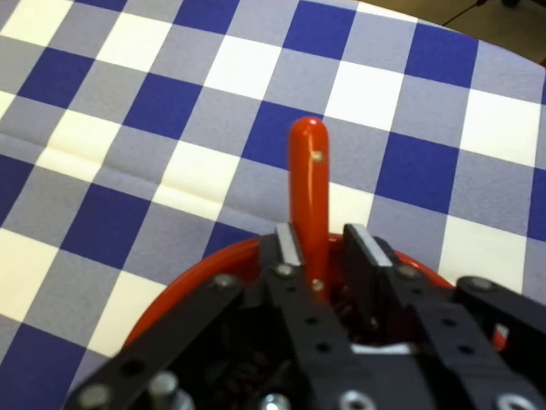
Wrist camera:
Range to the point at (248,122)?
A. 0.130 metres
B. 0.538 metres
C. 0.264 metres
C

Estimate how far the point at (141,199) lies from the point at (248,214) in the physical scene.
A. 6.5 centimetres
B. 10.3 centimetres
A

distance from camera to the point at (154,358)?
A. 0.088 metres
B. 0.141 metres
A

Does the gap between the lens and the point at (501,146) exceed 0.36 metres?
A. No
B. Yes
A

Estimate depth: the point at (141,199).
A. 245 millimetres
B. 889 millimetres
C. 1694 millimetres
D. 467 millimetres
A

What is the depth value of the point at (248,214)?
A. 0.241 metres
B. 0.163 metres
A

